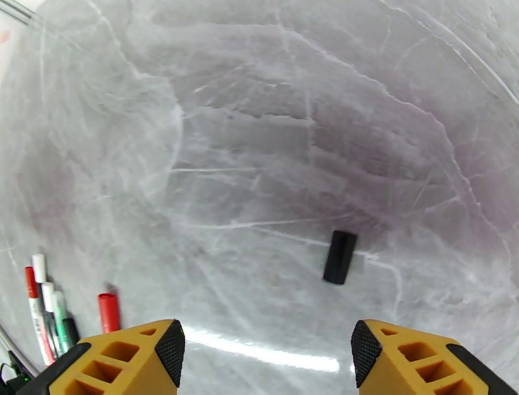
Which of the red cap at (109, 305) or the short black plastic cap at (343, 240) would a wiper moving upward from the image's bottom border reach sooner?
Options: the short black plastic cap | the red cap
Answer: the red cap
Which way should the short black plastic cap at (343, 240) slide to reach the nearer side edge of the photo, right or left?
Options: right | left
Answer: right
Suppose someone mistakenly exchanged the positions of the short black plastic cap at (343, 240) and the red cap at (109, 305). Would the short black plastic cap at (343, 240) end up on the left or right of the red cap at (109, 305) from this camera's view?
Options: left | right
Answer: left
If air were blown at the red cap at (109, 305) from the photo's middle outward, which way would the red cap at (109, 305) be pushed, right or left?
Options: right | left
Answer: left
